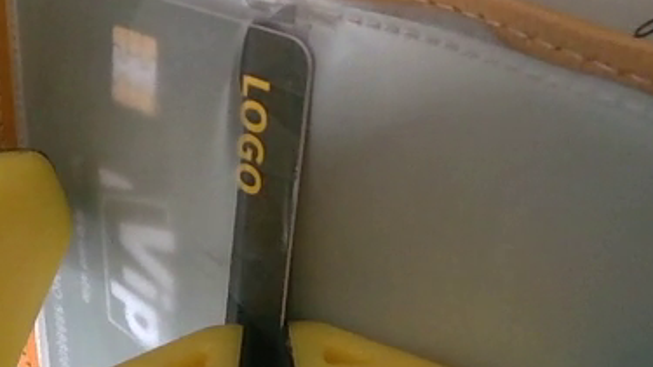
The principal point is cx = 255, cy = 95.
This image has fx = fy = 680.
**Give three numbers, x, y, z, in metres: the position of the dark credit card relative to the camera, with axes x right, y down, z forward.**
(0.002, 0.007, 0.085)

